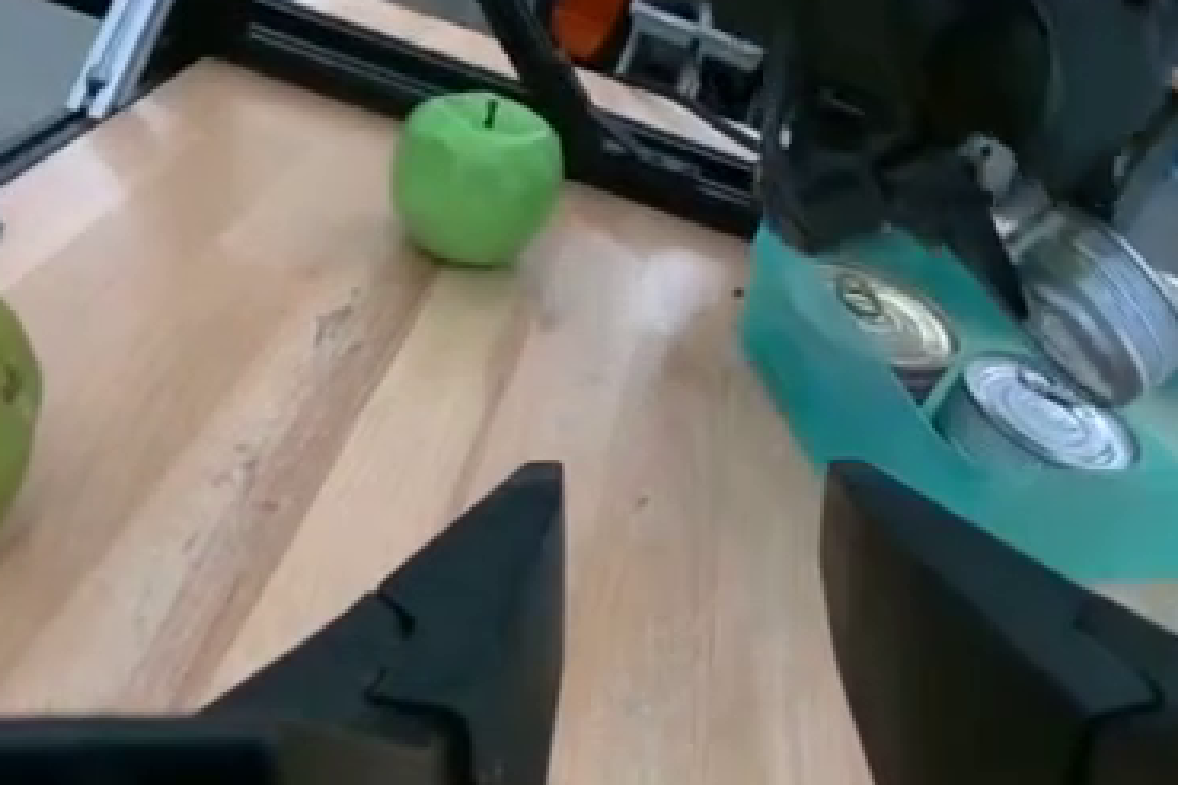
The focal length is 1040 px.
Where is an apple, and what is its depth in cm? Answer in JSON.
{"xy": [480, 148], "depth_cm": 45.5}
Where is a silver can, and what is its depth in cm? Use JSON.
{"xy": [1019, 419], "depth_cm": 44.3}
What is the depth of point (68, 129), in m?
0.488
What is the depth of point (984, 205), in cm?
37.8
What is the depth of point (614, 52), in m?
2.338
